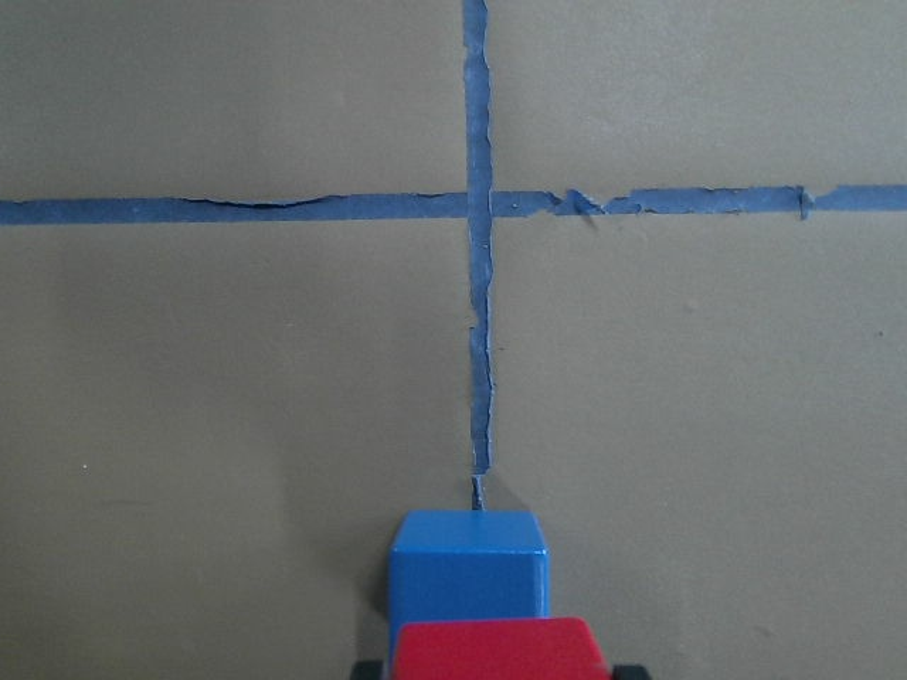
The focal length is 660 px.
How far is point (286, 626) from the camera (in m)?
0.26
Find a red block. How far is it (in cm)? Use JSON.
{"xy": [498, 649], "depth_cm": 15.9}
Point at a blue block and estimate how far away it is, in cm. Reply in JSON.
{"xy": [468, 560], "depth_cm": 20.4}
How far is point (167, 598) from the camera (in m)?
0.26
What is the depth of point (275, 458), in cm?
25.7
